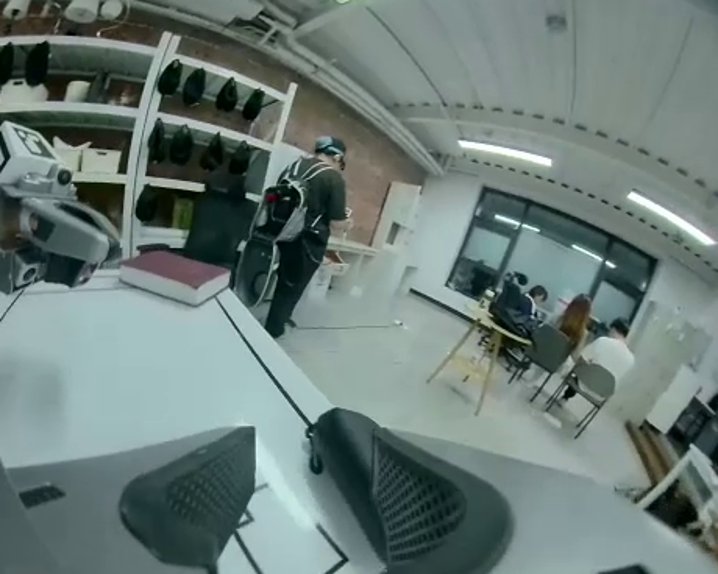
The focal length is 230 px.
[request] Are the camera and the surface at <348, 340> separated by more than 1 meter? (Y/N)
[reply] Y.
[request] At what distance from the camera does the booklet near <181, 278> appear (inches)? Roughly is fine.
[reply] Approx. 15 inches.
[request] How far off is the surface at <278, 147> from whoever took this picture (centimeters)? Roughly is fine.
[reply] Approx. 172 centimeters.
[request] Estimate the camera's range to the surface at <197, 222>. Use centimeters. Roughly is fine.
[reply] Approx. 137 centimeters.
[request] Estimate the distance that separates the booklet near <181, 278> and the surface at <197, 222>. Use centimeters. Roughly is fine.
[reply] Approx. 130 centimeters.
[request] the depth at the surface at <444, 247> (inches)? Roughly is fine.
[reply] Approx. 195 inches.
